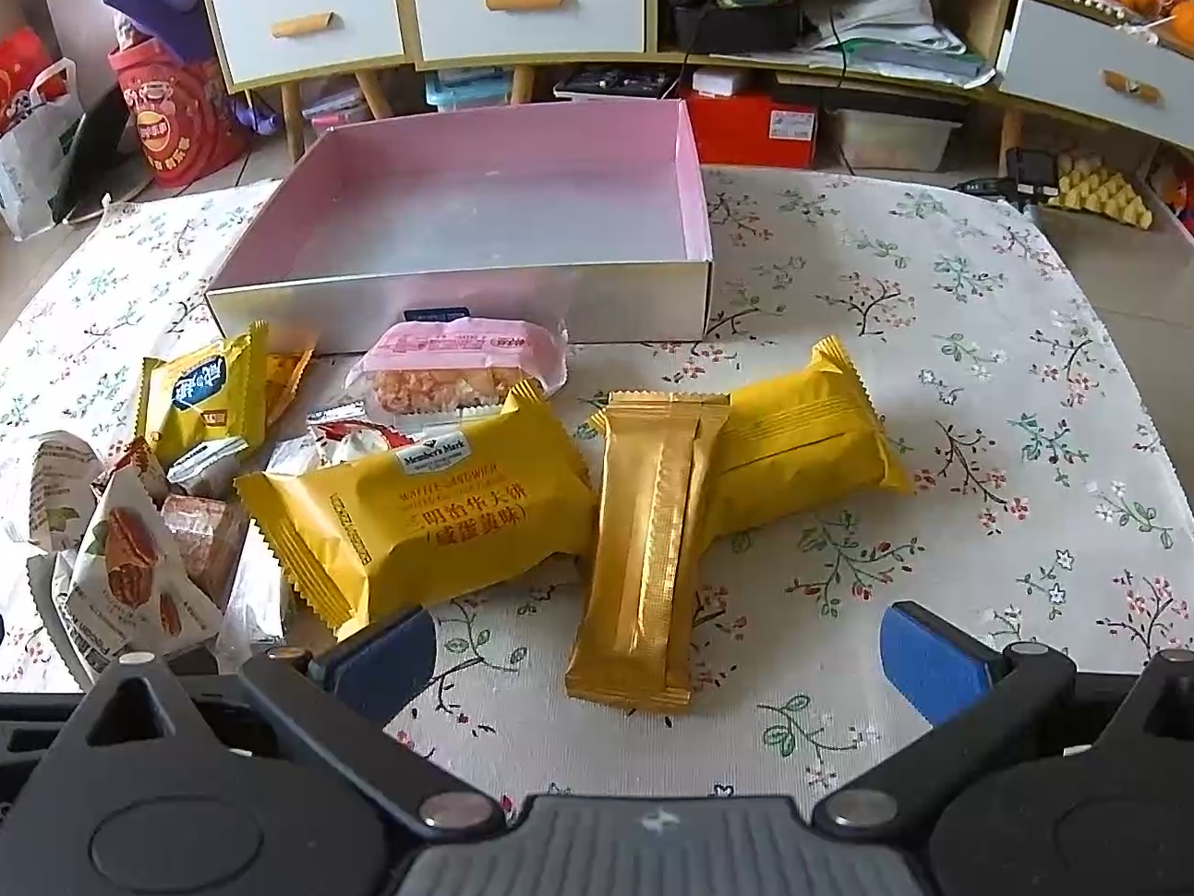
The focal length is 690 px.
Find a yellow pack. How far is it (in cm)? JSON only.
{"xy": [199, 398], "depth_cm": 25.2}
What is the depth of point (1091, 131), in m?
1.094
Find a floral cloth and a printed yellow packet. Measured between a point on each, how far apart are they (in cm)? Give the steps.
Floral cloth: at (1044, 523), depth: about 25.7 cm
Printed yellow packet: at (434, 519), depth: about 18.7 cm
Offset in the image plane: about 22.7 cm
Depth offset = 25.7 - 18.7 = 7.0 cm
Straight-line distance = sqrt(offset in the image plane^2 + depth offset^2) = sqrt(22.7^2 + 7.0^2) = 23.8 cm
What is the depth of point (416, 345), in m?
0.275
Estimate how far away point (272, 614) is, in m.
0.203
